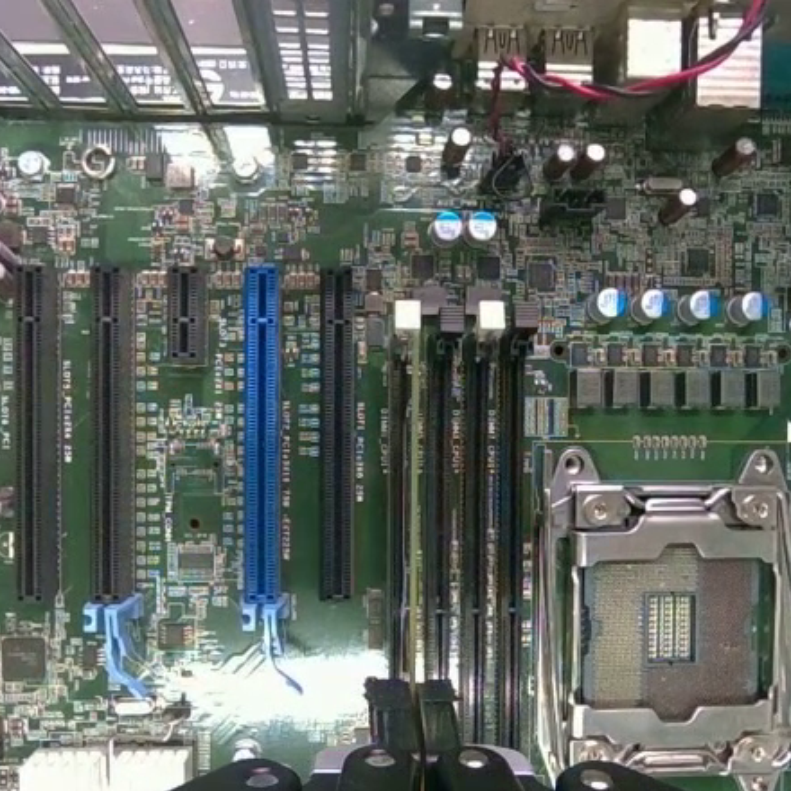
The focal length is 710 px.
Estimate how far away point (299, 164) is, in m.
0.199
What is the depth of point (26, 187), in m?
0.195
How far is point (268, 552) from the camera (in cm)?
19.4
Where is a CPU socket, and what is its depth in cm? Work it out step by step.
Position in the image: (676, 621)
Endpoints: (677, 482), (677, 775)
Apparent size = 775 - 482 = 293 px
True size ≈ 8.4 cm
Distance from the camera = focal length · true size / apparent size = 710 · 8.4 / 293 = 20.4 cm
